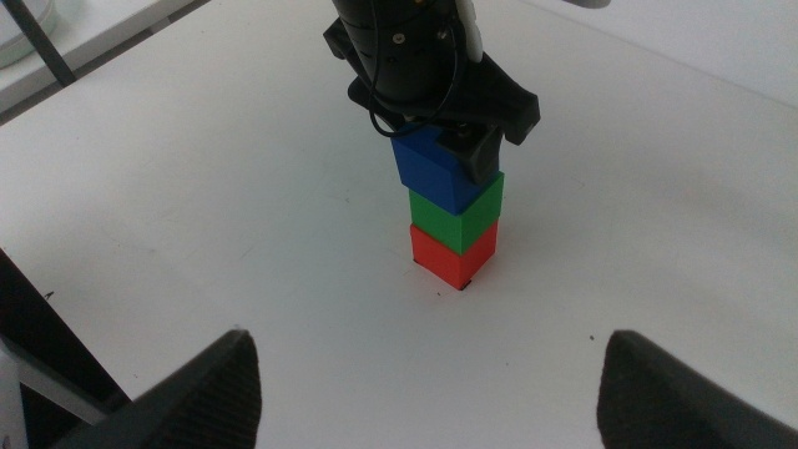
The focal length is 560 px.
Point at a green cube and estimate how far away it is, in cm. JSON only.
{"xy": [455, 230], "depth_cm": 39.8}
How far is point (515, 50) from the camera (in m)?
0.637
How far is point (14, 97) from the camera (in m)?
0.690
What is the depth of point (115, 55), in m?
0.747
